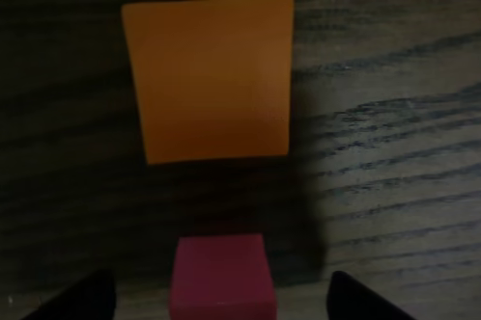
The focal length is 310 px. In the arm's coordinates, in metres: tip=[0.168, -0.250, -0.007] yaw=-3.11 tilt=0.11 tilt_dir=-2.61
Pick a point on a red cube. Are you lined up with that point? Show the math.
Red cube: at (222, 307)
Where the gripper would land: (217, 277)
Error right in the image ≈ 0.001 m
Error up in the image ≈ 0.017 m (measured parallel to the ground, though from here the point appears below the landing spot)
Image right, in the arm's axes = (cos(yaw), sin(yaw)) = (cos(-3.11), sin(-3.11)) = (-1.000, -0.032)
Image up, in the arm's axes = (-sin(yaw), cos(yaw)) = (0.032, -1.000)
Move = error right × image right + error up × image up = 0.001 × (-1.000, -0.032) + 0.017 × (0.032, -1.000) = (0.000, -0.017) m
Target = tip + move = (0.168, -0.250) + (0.000, -0.017) = (0.168, -0.267) m
Length of the move = √(0.000² + (-0.017)²) = 0.017 m
Lined up (within 0.02 m)? 0.017 < 0.02, so yes
